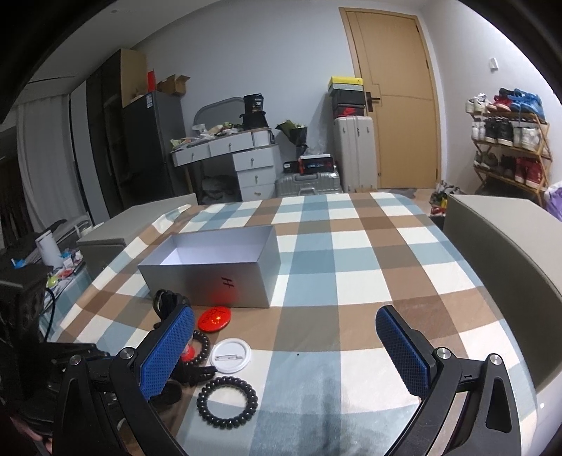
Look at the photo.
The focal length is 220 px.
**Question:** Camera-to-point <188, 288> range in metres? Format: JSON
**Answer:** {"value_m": 0.25}

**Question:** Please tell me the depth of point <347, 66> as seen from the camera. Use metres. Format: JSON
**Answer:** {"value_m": 1.52}

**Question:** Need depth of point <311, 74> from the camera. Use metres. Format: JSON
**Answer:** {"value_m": 1.62}

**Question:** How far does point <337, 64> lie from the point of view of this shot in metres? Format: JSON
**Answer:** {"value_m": 1.53}

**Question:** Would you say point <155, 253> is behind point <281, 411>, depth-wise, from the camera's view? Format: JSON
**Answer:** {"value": true}

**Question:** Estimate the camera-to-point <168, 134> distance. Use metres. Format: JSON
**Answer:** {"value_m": 1.71}

